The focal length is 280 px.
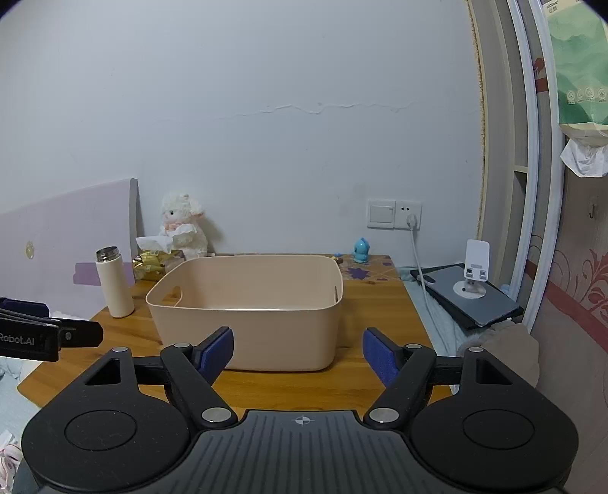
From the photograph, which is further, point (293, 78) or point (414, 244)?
point (414, 244)

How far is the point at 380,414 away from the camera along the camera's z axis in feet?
0.190

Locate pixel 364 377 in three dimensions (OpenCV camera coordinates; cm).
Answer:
(9.5, 15.9, 38.4)

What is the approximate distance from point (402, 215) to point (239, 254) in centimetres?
53.6

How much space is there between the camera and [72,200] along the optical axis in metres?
0.845

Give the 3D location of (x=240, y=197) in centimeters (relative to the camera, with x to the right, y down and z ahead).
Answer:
(-18.5, -21.8, 84.9)

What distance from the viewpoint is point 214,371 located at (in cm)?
10.8

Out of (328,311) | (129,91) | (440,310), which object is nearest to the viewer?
(328,311)

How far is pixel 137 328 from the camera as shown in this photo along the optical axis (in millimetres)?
503

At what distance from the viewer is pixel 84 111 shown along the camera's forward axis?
2.463ft

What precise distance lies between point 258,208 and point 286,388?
61.2 centimetres

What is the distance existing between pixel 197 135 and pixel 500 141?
96.6cm

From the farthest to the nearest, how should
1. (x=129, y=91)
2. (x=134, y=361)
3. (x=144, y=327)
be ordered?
(x=129, y=91) → (x=144, y=327) → (x=134, y=361)

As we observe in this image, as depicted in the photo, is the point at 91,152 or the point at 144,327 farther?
the point at 91,152

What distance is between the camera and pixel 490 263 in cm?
82.9

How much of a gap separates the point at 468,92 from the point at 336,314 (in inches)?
32.64

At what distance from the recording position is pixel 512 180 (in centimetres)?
69.5

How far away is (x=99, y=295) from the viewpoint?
90.1 centimetres

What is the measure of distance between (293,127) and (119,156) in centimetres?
63.7

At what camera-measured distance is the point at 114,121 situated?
76.7cm

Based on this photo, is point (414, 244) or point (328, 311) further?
point (414, 244)

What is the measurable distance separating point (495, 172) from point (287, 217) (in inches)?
27.36

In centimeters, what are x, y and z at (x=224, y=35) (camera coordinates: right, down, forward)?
(-23.6, -73.0, 64.7)
